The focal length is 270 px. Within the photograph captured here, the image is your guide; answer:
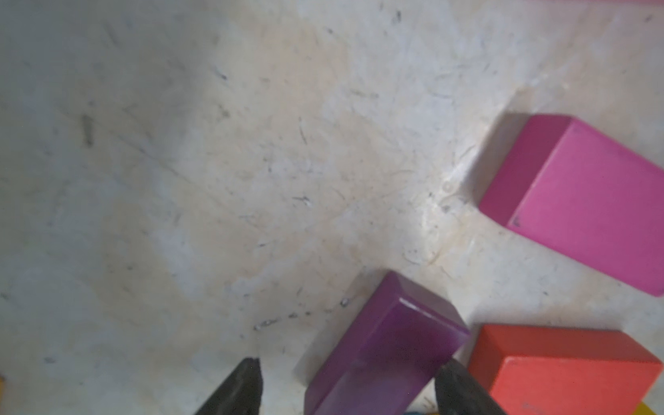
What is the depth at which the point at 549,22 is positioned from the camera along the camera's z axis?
6.4 cm

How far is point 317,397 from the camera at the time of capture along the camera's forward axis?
9.1 centimetres

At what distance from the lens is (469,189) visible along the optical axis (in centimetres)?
7.7

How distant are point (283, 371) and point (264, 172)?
69 mm

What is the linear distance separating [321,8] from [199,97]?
0.04 meters

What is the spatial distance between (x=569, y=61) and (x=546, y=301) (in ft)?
0.24

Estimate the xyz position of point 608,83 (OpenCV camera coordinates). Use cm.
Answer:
(7.2, -3.0, 6.9)

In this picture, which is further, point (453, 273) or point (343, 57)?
point (453, 273)

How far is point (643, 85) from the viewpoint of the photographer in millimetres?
69

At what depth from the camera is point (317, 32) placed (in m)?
0.06

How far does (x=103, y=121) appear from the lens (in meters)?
0.07

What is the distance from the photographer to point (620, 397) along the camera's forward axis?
0.09m

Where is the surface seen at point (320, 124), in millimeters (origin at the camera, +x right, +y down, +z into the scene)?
(-3, -20, 71)

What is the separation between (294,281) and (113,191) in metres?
0.06

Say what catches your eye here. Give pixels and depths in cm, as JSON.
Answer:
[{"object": "purple block", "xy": [383, 359], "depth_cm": 8.0}]

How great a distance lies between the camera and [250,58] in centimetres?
6.5

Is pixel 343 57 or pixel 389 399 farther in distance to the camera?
pixel 389 399
